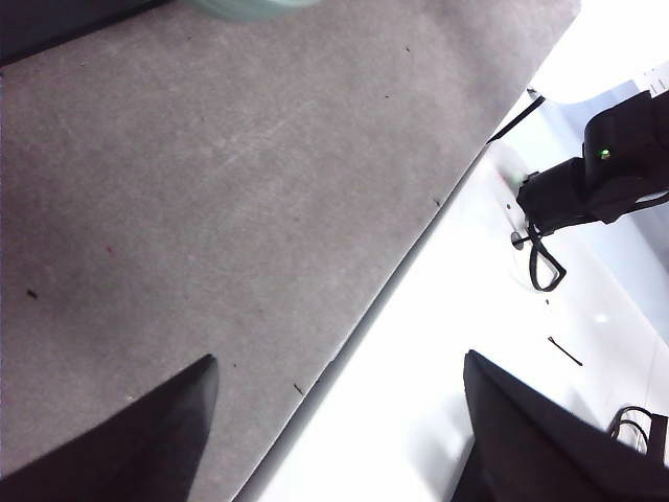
If I'm looking through this camera, how far away is point (262, 280)? Use a full sentence.
Answer: Measured from the camera, point (262, 280) is 31.2 centimetres away.
If I'm looking through this camera, how far away is point (364, 107)? Use a full sentence.
Answer: Measured from the camera, point (364, 107) is 41.5 centimetres away.
If I'm looking through this camera, how far away is point (208, 25)? Use a full sentence.
Answer: Measured from the camera, point (208, 25) is 34.3 centimetres away.
If I'm looking through this camera, how far away is point (186, 277)? Use a full sentence.
Answer: Measured from the camera, point (186, 277) is 28.4 centimetres away.
